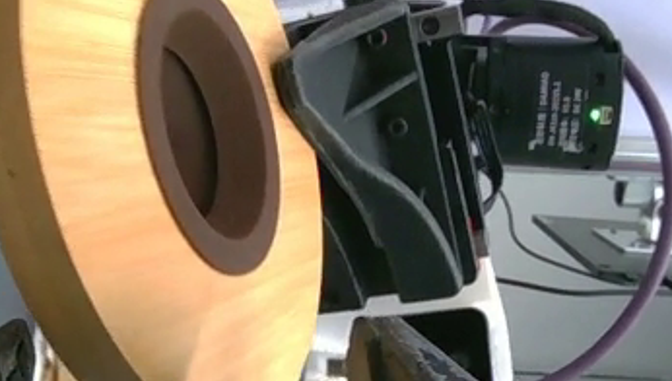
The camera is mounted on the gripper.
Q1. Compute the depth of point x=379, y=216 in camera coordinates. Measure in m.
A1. 0.265

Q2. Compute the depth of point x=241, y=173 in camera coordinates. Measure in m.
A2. 0.183

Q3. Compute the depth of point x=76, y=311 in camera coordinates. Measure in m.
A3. 0.118

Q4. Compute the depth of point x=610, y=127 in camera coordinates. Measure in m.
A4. 0.346

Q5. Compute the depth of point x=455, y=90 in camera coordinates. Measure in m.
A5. 0.291

